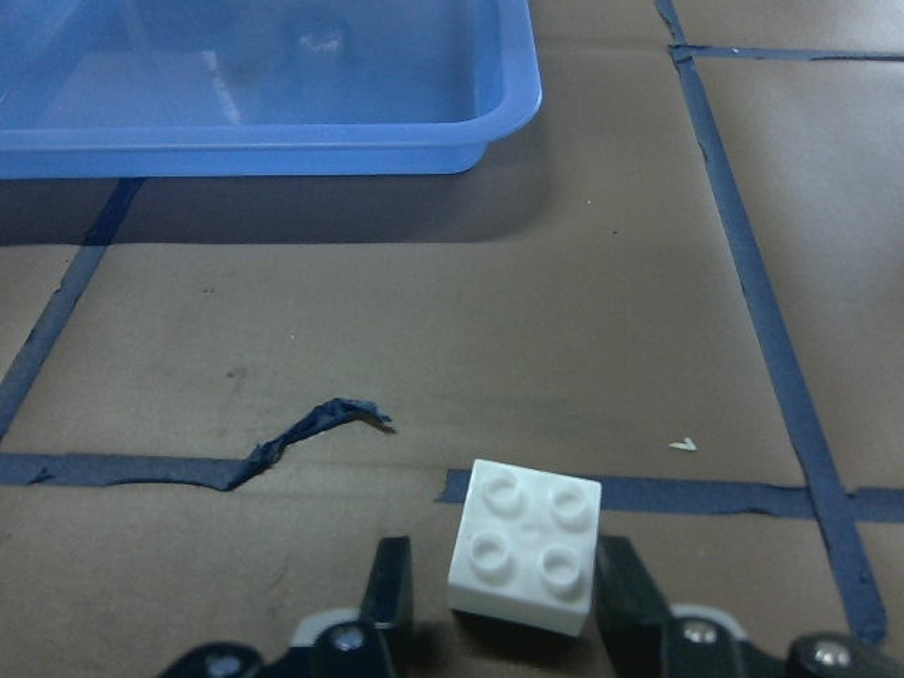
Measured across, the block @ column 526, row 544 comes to 3.0 cm.
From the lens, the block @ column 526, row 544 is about 14.8 cm away.
